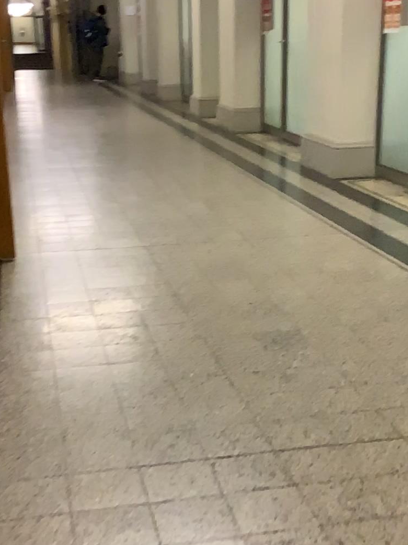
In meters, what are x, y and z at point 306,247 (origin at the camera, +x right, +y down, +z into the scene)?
(0.56, -0.14, 4.80)

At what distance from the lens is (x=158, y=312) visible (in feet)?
12.3

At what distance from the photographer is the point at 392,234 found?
16.3 ft

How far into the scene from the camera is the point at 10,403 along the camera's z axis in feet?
9.49

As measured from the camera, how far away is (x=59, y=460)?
2.49m

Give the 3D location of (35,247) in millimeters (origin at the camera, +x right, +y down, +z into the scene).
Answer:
(-928, -140, 4798)

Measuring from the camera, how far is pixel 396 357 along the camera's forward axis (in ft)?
10.7

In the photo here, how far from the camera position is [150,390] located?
2968 millimetres

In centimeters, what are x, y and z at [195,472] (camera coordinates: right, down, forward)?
(-2, 56, 241)

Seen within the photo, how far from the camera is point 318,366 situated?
3168 millimetres

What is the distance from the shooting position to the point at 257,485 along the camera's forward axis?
92.1 inches

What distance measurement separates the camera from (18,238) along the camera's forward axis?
4.95 metres
